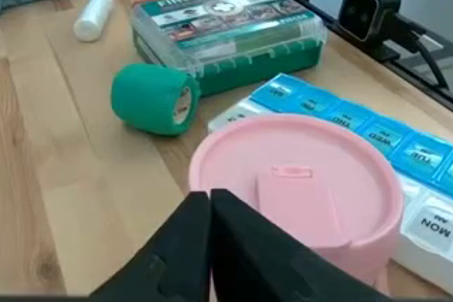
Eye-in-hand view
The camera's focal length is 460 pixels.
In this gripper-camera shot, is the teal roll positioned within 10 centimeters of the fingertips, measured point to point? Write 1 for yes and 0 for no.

0

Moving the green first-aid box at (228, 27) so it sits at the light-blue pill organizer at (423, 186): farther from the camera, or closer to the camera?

Closer

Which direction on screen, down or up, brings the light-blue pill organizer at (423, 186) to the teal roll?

Up

